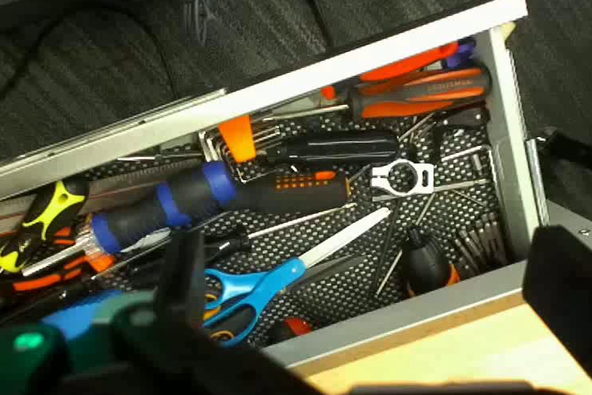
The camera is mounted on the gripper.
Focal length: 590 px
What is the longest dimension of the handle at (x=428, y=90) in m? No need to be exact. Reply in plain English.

Estimated 0.12 m.

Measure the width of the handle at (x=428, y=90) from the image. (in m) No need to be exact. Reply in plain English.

About 0.03 m.

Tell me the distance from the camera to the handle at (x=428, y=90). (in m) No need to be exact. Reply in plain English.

Estimated at 0.50 m.

